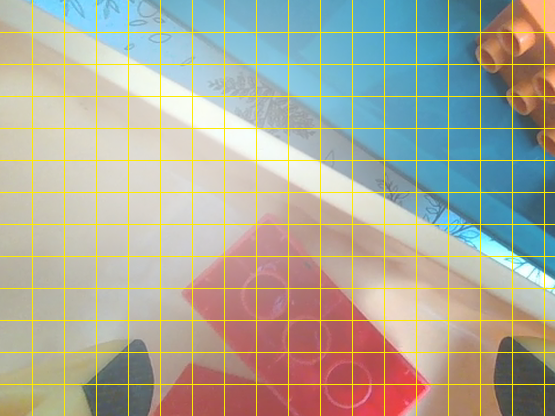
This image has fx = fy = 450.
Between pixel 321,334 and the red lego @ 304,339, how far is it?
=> 0.5 cm.
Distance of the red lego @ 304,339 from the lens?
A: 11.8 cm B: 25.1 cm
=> A
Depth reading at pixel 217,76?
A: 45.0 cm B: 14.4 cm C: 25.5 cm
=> B
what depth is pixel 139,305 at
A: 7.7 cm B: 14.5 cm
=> B
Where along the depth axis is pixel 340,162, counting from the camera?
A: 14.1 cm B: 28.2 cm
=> A
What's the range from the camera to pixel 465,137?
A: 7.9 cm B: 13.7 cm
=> B
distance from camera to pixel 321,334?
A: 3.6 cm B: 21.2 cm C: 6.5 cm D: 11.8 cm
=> D
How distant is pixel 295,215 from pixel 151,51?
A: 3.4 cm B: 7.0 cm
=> B
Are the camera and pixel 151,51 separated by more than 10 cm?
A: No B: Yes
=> B
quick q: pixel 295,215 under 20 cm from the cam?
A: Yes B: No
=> A
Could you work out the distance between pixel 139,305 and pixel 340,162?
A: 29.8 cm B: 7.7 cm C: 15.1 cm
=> B
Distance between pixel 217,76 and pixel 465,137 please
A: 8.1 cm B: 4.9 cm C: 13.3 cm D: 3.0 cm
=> A
